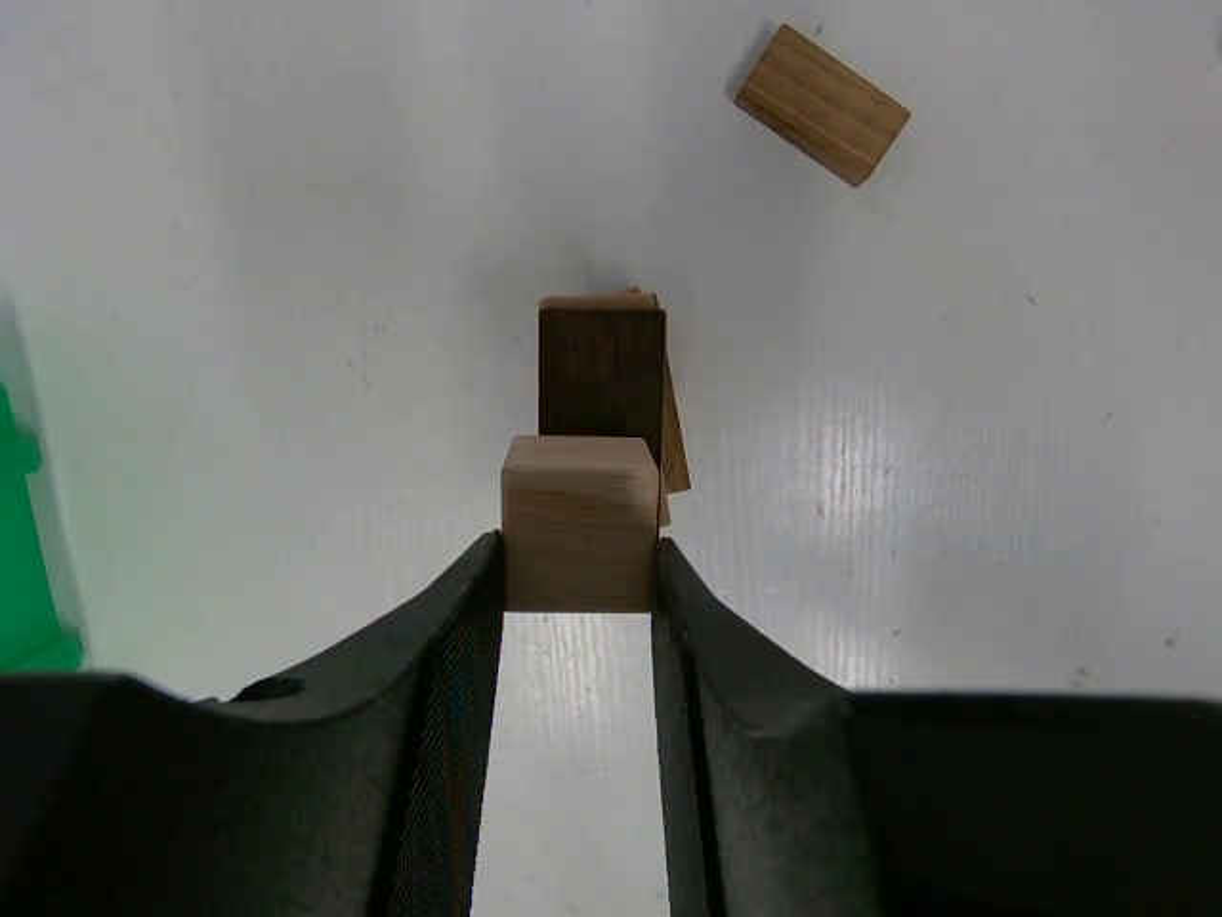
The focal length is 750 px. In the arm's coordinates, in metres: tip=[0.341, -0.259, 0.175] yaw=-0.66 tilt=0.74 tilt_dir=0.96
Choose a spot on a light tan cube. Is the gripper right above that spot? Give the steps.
Light tan cube: at (579, 495)
Where the gripper would land: (578, 551)
Gap right in the picture ~ 0.001 m
Gap up in the picture ~ 0.012 m
Picture right, in the arm's axes = (cos(yaw), sin(yaw)) = (cos(-0.66), sin(-0.66)) = (0.790, -0.613)
Picture up, in the arm's axes = (-sin(yaw), cos(yaw)) = (0.613, 0.790)
Move = gap right * picture right + gap up * picture up = 0.001 * (0.790, -0.613) + 0.012 * (0.613, 0.790) = (0.008, 0.009) m
Goal = tip + move = (0.341, -0.259) + (0.008, 0.009) = (0.349, -0.250) m
Distance to move = sqrt(0.008**2 + 0.009**2) = 0.012 m
Lined up (within 0.02 m)? 0.012 < 0.02, so yes
